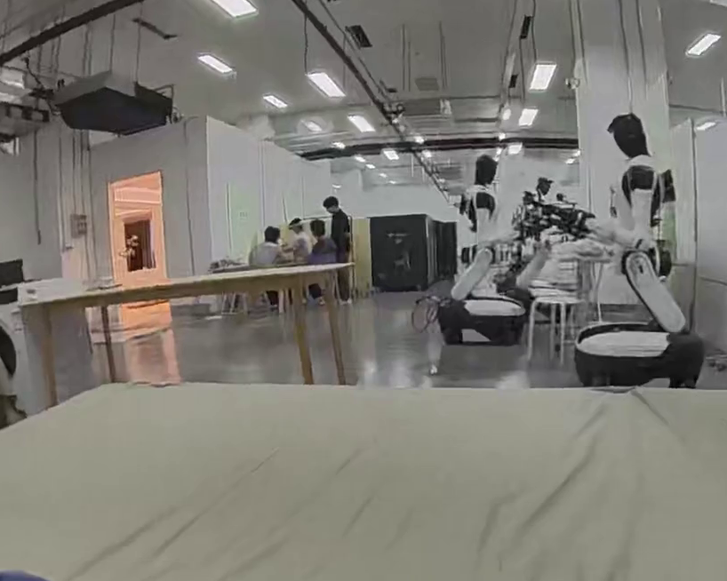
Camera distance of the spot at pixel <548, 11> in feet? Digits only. 21.6
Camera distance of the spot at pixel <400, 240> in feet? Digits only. 27.3
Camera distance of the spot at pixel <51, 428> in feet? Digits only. 3.6
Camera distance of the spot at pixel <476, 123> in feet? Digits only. 29.4
